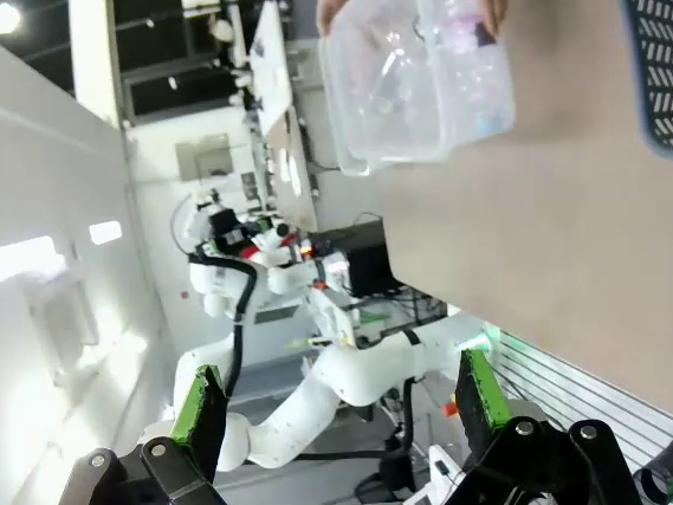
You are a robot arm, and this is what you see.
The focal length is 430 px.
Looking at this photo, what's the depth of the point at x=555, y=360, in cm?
The point at x=555, y=360 sits about 73.9 centimetres away.
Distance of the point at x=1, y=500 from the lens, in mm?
Around 1455 millimetres.
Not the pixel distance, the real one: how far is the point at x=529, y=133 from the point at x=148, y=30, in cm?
617.5 centimetres or so.
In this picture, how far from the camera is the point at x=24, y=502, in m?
The depth is 1.630 metres.
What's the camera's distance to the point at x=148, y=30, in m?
5.089 metres, roughly.
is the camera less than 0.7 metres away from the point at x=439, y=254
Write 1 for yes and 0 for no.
0
